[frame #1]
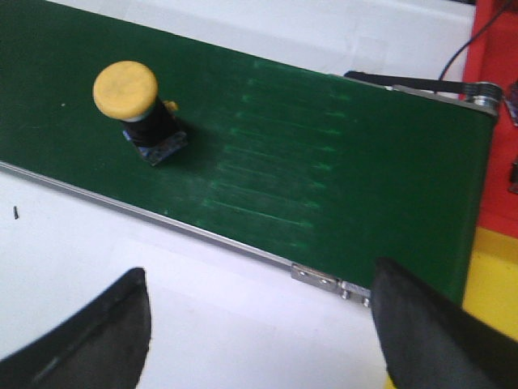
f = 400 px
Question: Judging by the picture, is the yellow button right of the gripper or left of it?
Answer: left

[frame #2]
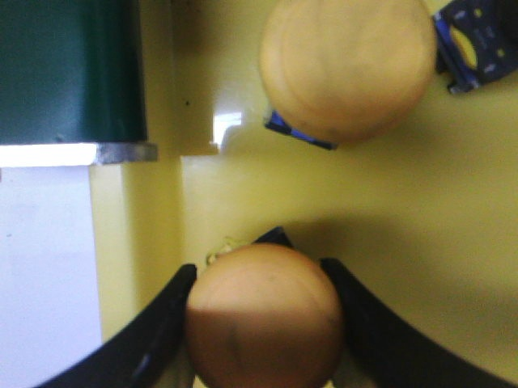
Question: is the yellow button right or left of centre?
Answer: right

